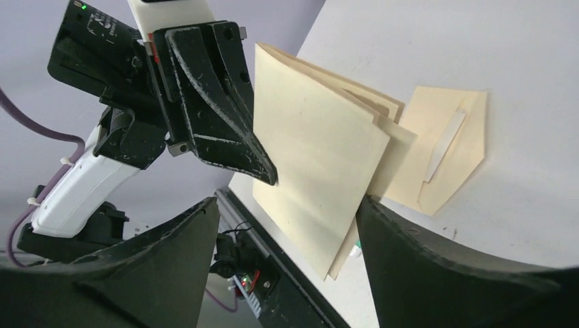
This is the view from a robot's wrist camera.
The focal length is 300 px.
### Does the surface at (459, 122) lie farther from the camera than the surface at (113, 106)? (yes/no)
yes

### Which is closest to the camera between the surface at (59, 18) and the surface at (530, 46)?
the surface at (530, 46)

### How much more distant from the viewpoint is the surface at (115, 156) than the surface at (210, 101), in centimeters?
13.2 cm

